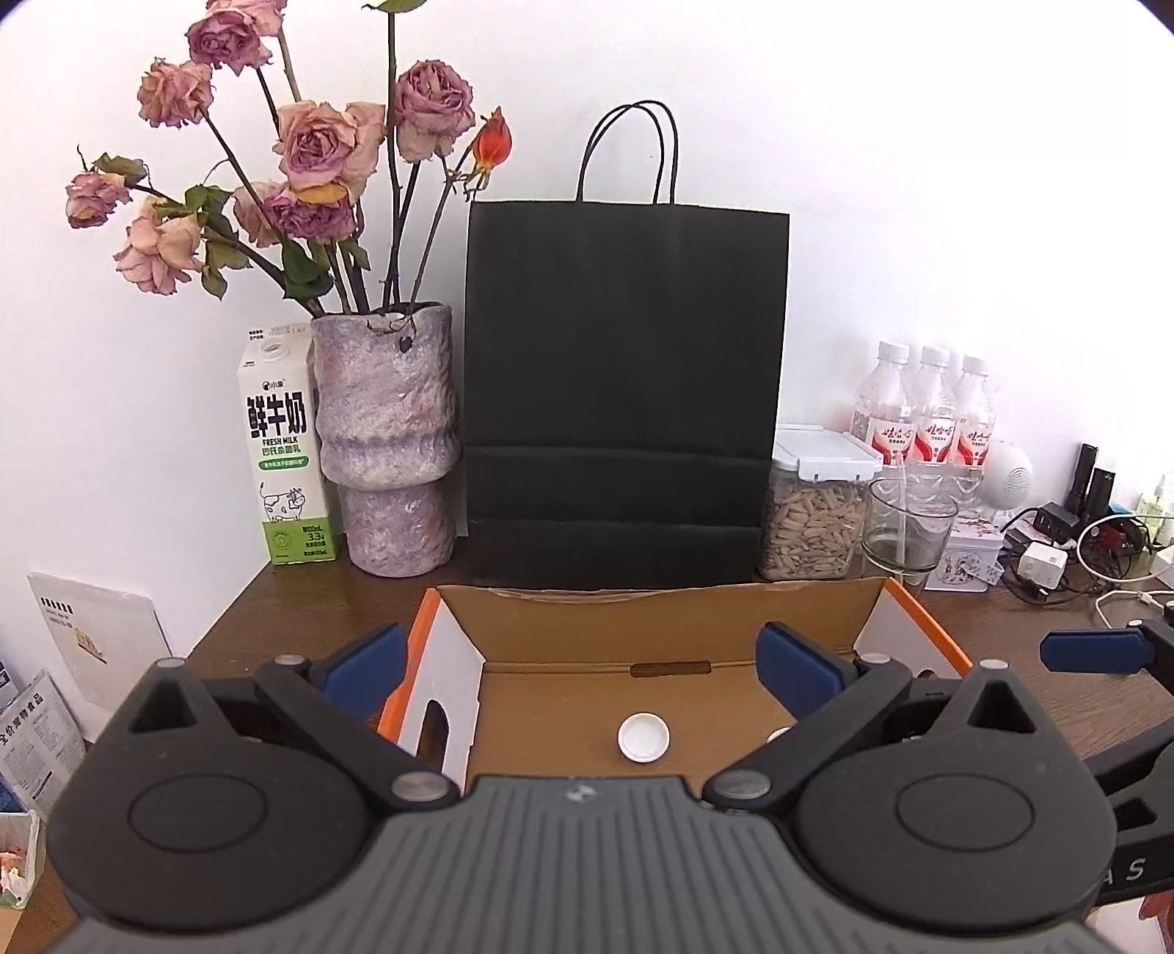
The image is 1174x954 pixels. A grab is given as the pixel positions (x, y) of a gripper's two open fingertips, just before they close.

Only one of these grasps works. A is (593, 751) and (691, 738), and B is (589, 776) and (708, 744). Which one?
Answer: A

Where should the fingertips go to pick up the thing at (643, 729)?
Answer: [[580, 754], [698, 727]]

